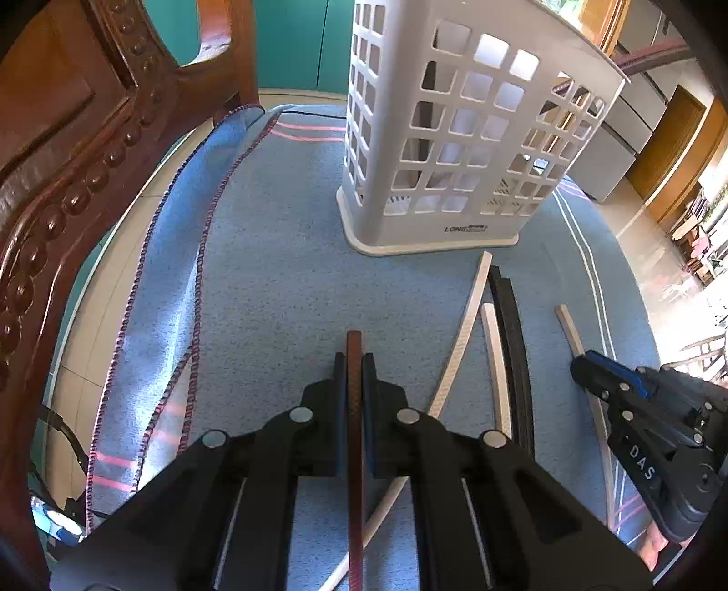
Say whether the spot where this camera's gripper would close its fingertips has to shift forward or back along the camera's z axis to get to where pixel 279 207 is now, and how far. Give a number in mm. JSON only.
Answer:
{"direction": "forward", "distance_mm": 27}

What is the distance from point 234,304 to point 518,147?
157mm

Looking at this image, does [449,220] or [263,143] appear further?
[263,143]

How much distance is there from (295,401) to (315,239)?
0.088m

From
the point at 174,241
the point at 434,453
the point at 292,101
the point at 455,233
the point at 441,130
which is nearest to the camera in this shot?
the point at 434,453

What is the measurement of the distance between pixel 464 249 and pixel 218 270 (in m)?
0.148

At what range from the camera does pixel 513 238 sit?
177mm

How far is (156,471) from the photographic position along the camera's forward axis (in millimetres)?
80

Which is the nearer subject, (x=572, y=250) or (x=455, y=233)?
(x=455, y=233)

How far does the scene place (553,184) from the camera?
129mm

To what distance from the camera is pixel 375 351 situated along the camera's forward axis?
130mm

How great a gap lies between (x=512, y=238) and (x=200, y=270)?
0.201m

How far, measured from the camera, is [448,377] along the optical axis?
0.411 feet

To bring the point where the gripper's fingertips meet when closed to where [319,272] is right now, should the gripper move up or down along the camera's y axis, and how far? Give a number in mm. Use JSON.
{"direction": "up", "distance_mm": 46}

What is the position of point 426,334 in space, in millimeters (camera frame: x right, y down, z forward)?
(38, 20, 138)

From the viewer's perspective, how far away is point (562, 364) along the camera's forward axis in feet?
0.449

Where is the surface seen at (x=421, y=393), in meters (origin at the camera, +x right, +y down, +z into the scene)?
(0.033, 0.046, 0.122)

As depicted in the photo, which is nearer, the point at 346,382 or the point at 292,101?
the point at 346,382

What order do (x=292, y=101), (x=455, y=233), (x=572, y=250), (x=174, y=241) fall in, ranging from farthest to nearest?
(x=292, y=101) → (x=572, y=250) → (x=455, y=233) → (x=174, y=241)

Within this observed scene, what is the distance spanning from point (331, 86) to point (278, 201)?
131.0 centimetres

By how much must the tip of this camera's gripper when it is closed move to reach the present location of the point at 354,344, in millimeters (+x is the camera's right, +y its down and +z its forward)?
(1, -12, -4)

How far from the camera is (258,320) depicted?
0.411 feet

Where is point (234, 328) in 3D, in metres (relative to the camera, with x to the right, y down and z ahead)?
(-0.054, 0.016, 0.120)

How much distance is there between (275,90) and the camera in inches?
42.39

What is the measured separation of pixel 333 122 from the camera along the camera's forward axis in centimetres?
21.0

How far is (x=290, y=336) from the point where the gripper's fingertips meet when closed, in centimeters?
3.2

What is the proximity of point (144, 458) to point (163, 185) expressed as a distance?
931mm
